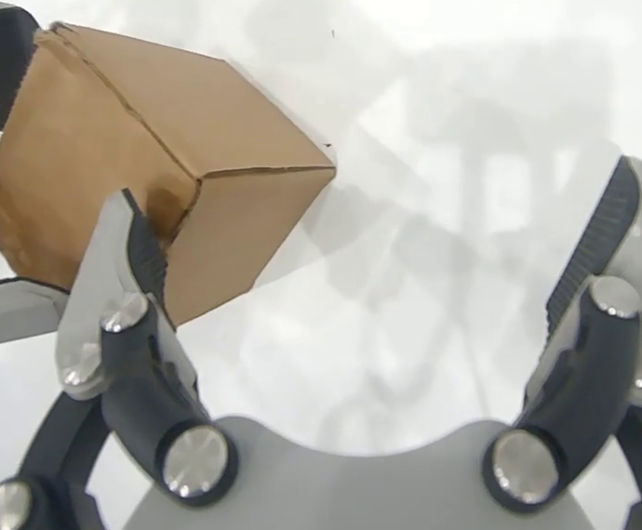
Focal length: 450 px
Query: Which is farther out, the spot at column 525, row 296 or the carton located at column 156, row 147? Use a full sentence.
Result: Of the spot at column 525, row 296 and the carton located at column 156, row 147, the camera is farther from the spot at column 525, row 296.
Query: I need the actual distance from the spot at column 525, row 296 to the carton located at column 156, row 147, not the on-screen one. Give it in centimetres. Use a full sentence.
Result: The spot at column 525, row 296 and the carton located at column 156, row 147 are 13.6 cm apart.
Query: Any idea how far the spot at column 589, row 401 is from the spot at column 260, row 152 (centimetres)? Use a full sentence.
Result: In the real scene, the spot at column 589, row 401 and the spot at column 260, row 152 are separated by 11.9 cm, point to point.
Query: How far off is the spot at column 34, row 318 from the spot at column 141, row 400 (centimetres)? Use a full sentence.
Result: Measured point to point, the spot at column 141, row 400 and the spot at column 34, row 318 are 8.9 cm apart.
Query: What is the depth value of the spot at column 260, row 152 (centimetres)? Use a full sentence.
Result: The depth of the spot at column 260, row 152 is 15.1 cm.
